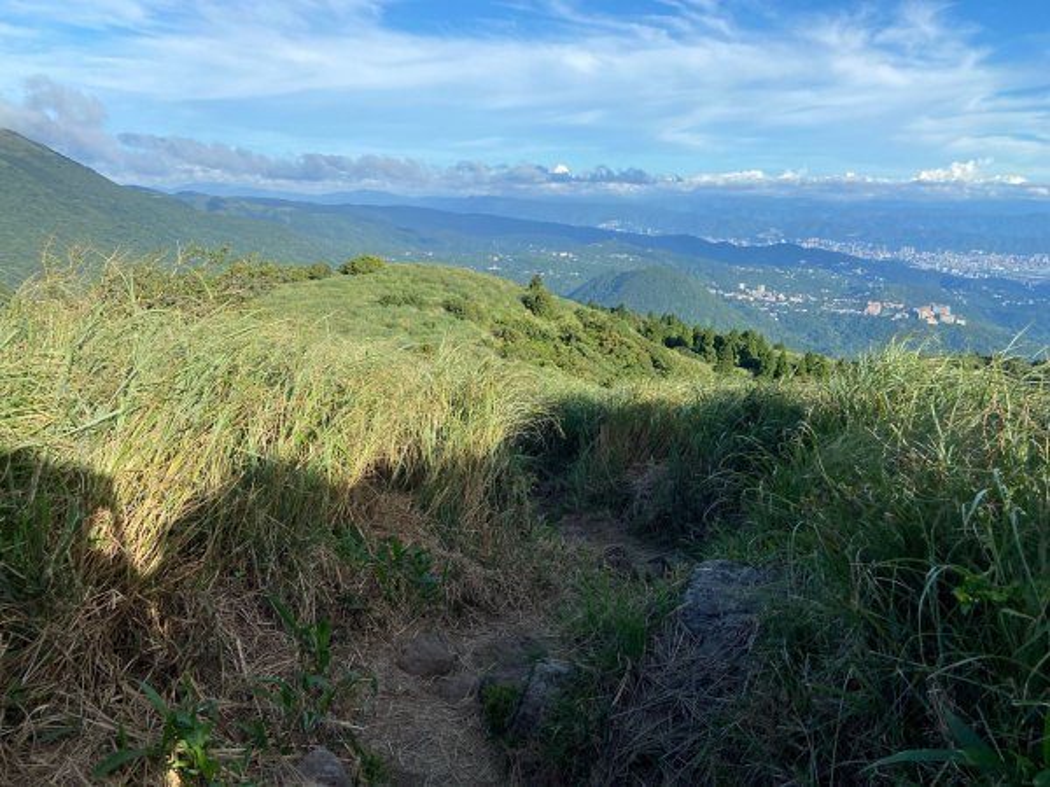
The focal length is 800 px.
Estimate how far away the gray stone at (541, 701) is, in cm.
294.9
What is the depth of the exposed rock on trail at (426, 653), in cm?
352.9
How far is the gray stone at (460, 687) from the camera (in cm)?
342.6
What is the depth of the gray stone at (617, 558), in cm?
493.4
